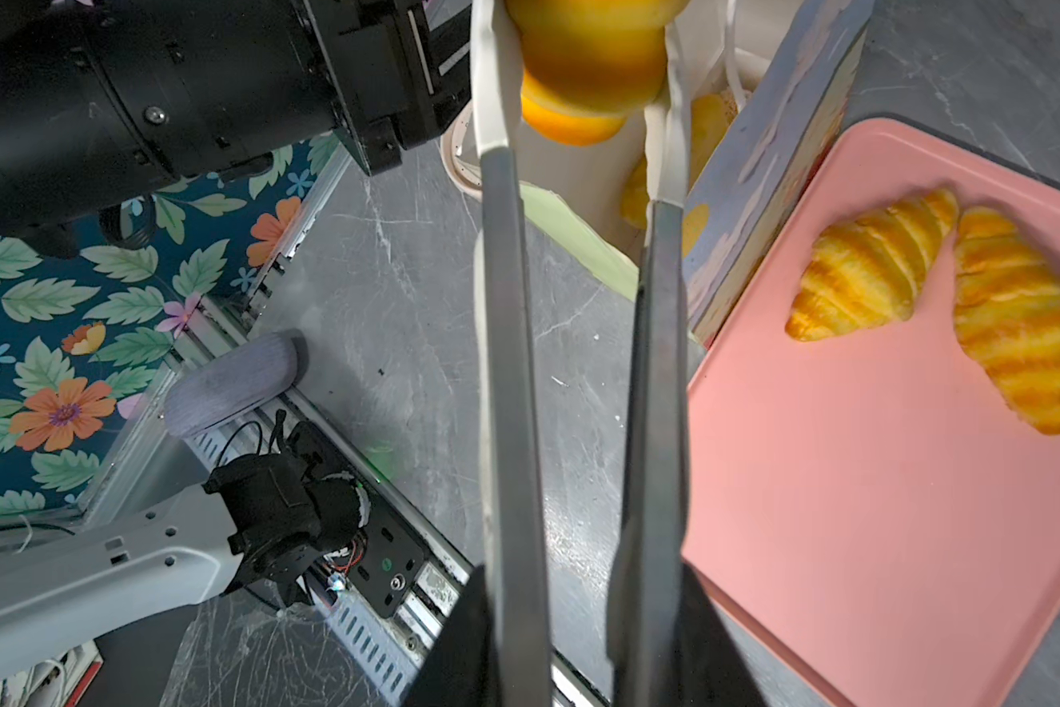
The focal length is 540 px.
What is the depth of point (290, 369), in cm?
57.3
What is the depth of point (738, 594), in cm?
41.5
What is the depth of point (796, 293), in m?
0.443
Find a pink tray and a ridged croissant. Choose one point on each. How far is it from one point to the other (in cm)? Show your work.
Pink tray: at (898, 528), depth ≈ 39.2 cm
Ridged croissant: at (871, 257), depth ≈ 39.1 cm
Gap in the image plane ≈ 18.5 cm
Depth gap = 39.2 − 39.1 = 0.1 cm
Total distance = √(gap in the image plane² + depth gap²) = √(18.5² + 0.1²) = 18.5 cm
